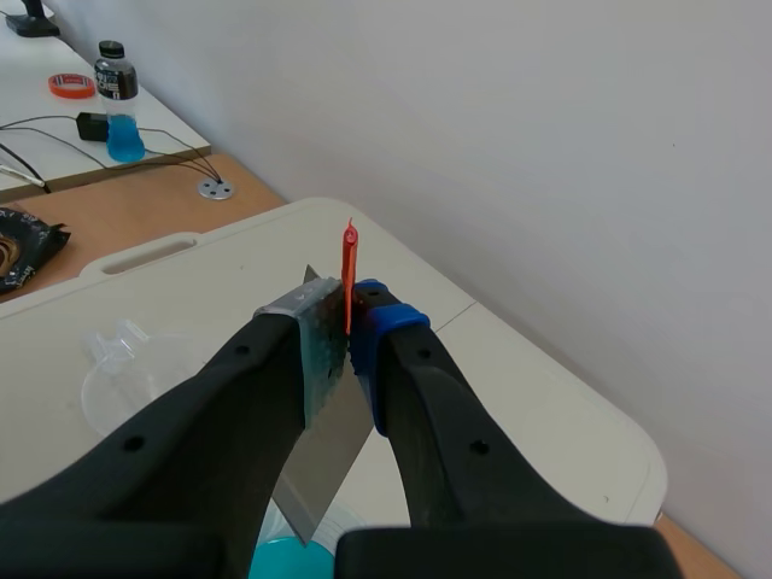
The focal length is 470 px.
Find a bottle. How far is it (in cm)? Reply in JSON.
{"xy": [113, 71], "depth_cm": 83.7}
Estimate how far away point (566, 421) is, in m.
0.493
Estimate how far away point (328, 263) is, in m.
0.579
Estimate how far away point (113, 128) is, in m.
0.938
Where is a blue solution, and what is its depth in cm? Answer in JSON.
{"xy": [124, 144], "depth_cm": 95.3}
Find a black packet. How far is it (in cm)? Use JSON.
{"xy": [39, 240], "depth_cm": 72.9}
